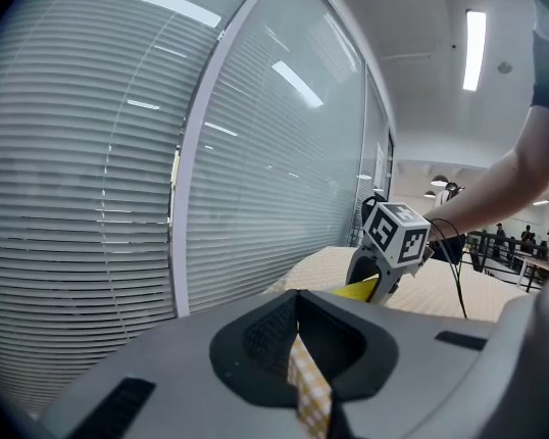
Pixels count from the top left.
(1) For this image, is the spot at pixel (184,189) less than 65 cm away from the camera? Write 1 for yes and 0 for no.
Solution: 1
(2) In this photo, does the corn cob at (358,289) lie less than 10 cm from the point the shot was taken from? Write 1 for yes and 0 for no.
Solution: 0
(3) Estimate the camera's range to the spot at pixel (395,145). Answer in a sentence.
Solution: Seen from the camera, the spot at pixel (395,145) lies at a depth of 224.3 cm.
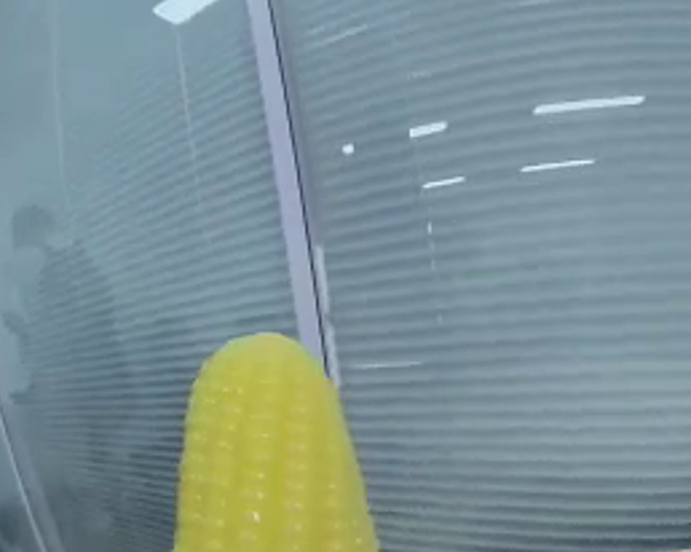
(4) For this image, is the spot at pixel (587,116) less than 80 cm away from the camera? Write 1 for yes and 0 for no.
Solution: 1
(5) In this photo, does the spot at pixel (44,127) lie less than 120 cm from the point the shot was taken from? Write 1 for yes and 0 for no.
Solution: 1
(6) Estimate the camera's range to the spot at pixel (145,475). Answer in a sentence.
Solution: Seen from the camera, the spot at pixel (145,475) lies at a depth of 70.4 cm.
